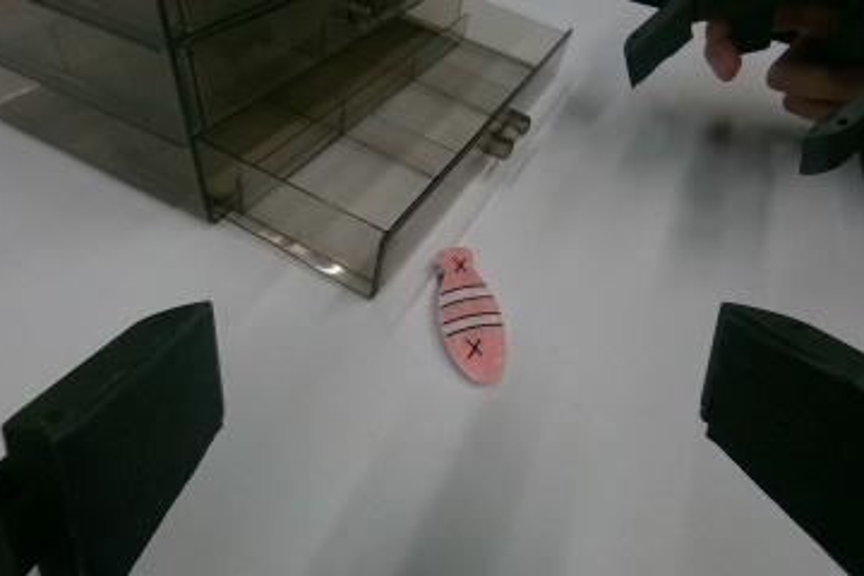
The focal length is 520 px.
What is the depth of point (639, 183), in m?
0.265
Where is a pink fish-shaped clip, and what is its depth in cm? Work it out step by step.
Location: (474, 332)
Edges: (439, 323), (498, 308)
Size in pixels = √((498 - 439)² + (323 - 308)²) = 61 px
Physical size ≈ 2.3 cm
Distance = focal length · physical size / size in pixels = 520 · 2.3 / 61 = 19.6 cm
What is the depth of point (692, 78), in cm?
35.4
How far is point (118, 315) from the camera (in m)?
0.173
